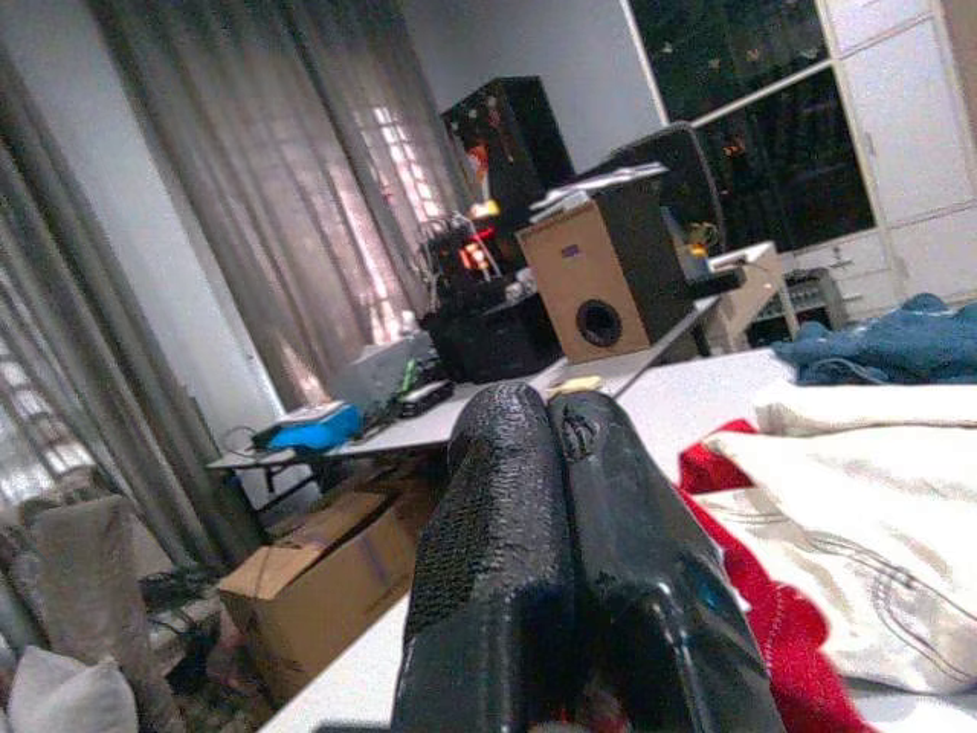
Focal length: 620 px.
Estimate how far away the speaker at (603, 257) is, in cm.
126.8
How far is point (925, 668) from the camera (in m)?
0.364
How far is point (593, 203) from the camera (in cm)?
121.8
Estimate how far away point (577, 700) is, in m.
0.063
